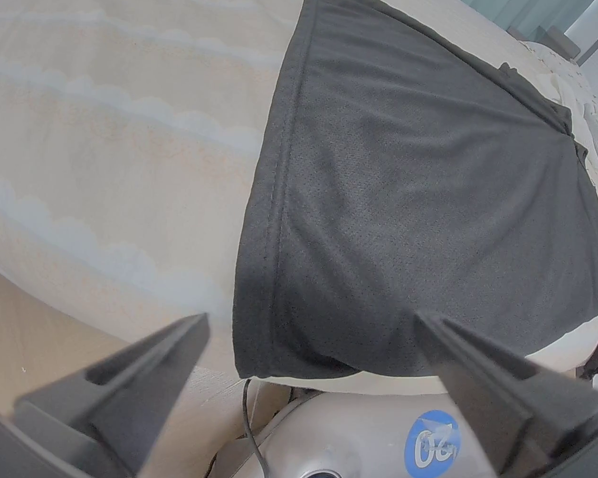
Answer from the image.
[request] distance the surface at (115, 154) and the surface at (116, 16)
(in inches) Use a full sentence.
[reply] Measured point to point, the surface at (115, 154) and the surface at (116, 16) are 6.0 inches apart.
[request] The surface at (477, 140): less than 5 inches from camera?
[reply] No
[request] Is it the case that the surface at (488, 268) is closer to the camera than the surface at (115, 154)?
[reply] No
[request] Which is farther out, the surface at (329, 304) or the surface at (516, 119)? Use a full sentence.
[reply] From the camera's viewpoint, the farther of the surface at (329, 304) and the surface at (516, 119) is the surface at (516, 119).
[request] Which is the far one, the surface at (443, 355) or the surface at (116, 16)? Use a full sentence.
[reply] Between the surface at (443, 355) and the surface at (116, 16), the greater distance from the camera belongs to the surface at (116, 16).
